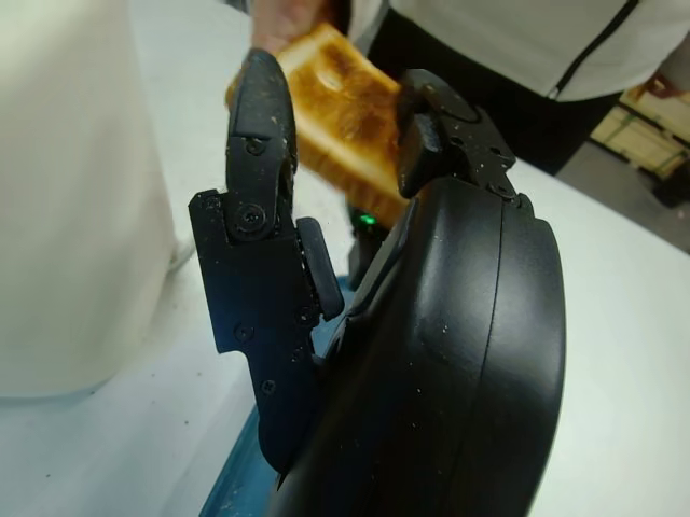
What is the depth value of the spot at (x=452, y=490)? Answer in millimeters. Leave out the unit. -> 52
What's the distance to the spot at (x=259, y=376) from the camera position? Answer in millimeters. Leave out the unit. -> 71
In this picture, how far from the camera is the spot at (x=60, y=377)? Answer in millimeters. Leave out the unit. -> 142
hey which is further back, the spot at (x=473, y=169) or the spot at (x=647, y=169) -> spot at (x=647, y=169)
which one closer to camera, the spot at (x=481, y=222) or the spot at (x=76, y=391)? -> spot at (x=481, y=222)
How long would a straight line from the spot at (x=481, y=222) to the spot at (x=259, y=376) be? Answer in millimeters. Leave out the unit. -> 61
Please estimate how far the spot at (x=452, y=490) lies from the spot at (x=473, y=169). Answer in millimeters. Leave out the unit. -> 78
